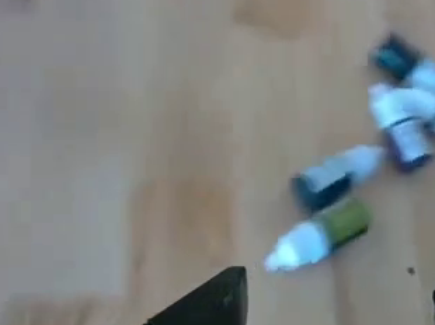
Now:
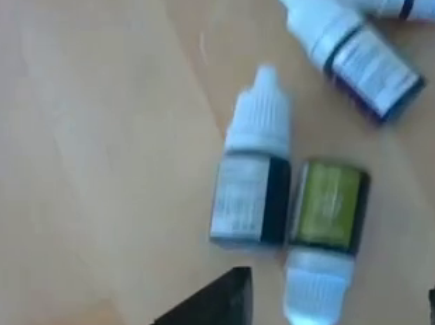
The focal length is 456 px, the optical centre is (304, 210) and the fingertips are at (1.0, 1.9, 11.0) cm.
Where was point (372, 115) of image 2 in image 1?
[400, 164]
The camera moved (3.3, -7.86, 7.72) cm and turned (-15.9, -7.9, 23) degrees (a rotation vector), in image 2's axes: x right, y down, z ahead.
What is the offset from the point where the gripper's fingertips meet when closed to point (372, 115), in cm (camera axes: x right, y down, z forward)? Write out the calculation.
Match in image 1: (400, 164)
Lens distortion: small
Without the rotation = (400, 164) rotated by (15.9, 7.9, -23) degrees = (421, -25)
Shift in y = -25 - 115 = -140 px
Pixels from centre = -25 - 210 = -235 px
Depth = (focal length × move down - pixels from centre × move ahead) / shift = (456 × (-7.86) - (-235) × 7.72) / (-140) = (-3584.16 - (-1814.2)) / (-140) = -1769.96 / (-140) = 12.6 cm
Right of the camera = (x - centre x) × depth / focal length = (372 - 304) × 12.6 / 456 = 1.9 cm
Down from the camera = (y - centre y) × depth / focal length = (115 - 210) × 12.6 / 456 = -2.6 cm
From the fingertips = (right, down, depth) - fingertips = (1.9, -2.6, 12.6) - (1.0, 1.9, 11.0) = (0.9, -4.5, 1.6) cm
Would the fingertips close on that exact spot? no
